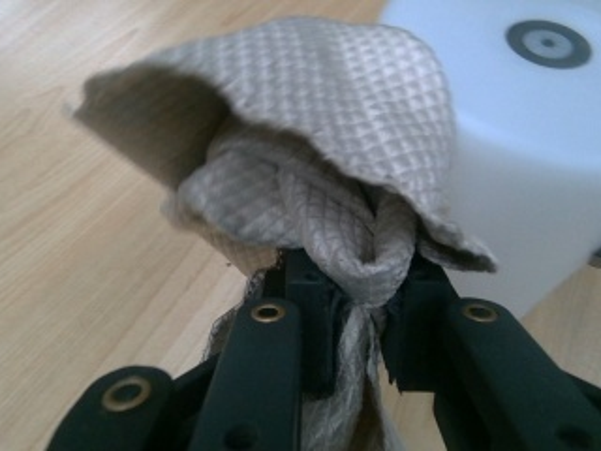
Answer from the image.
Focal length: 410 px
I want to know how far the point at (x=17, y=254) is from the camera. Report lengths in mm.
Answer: 200 mm.
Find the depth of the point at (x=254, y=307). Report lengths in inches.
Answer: 3.0 in.
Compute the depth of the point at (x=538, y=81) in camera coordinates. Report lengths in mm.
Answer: 91 mm.
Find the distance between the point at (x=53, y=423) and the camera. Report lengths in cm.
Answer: 16.2 cm.
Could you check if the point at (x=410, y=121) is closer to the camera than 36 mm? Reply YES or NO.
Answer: NO.
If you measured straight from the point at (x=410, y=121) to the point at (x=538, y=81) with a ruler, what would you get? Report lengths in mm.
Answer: 37 mm.
